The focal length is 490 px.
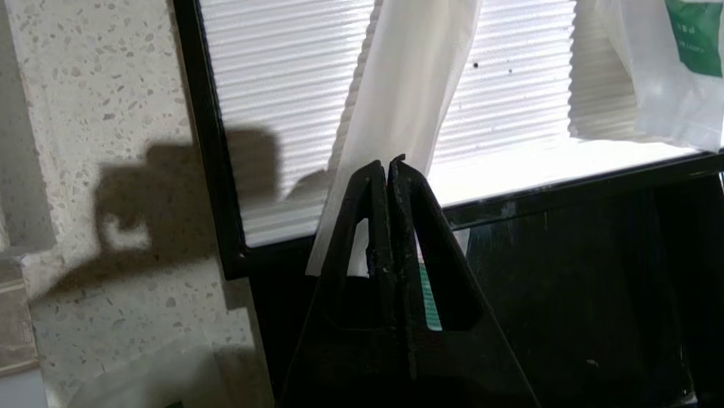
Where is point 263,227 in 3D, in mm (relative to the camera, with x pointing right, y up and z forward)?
(-35, -8, 174)

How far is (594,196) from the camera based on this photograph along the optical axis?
191 mm

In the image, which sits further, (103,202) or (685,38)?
(103,202)

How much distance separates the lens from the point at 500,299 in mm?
235

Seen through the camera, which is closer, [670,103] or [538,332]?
[670,103]

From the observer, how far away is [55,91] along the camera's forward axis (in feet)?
0.759

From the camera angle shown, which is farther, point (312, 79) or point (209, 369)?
point (209, 369)

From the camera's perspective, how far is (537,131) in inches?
7.44

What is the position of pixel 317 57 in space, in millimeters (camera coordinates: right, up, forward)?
(-17, 54, 180)

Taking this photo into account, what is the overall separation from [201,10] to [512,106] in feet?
0.401

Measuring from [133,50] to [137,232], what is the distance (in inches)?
3.55

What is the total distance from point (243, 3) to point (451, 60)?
79mm

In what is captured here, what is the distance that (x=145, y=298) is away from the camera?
22.8 cm

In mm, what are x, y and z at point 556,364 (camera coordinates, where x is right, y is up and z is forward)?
(92, -77, 237)

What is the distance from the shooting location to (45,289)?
0.729 ft

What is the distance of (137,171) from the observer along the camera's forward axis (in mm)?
233

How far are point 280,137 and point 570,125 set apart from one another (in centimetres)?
11.0

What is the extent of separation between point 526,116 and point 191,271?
16.4 cm

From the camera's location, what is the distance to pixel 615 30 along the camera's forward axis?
17.6 centimetres

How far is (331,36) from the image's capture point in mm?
181

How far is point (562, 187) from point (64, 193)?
22.1cm
